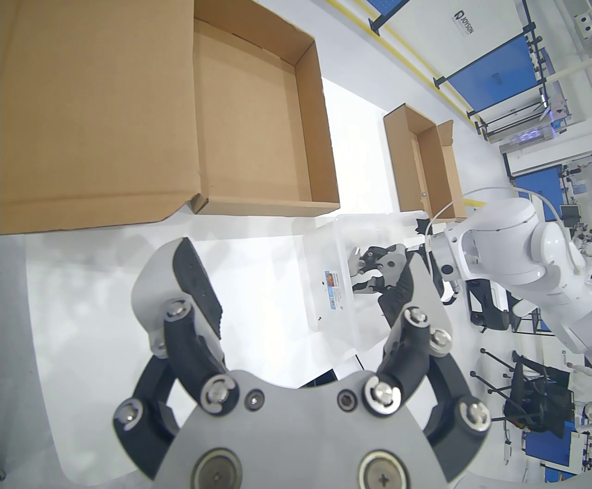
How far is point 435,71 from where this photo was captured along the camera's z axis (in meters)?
3.187

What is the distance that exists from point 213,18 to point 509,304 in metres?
3.418

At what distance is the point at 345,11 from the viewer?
1860mm

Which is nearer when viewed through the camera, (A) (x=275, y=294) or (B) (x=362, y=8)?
(A) (x=275, y=294)

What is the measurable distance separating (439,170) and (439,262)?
0.537m

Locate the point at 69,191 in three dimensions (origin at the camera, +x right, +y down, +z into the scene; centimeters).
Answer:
(-22.3, -5.2, 20.1)

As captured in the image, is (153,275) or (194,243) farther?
(194,243)

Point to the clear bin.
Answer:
[319,319]

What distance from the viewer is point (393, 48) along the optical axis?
2406 mm

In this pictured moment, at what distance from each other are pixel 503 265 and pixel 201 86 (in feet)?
1.599

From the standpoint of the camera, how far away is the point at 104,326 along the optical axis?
0.714ft

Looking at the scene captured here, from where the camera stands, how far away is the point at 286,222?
37.8 centimetres

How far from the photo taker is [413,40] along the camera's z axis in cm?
266.1

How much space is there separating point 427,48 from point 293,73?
148.26 inches

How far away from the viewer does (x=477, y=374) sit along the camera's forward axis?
253.2cm

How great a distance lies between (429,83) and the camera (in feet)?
10.015

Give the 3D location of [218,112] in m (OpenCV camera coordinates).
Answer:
(-0.122, -0.201, 0.328)

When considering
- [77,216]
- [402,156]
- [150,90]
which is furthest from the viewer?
[402,156]
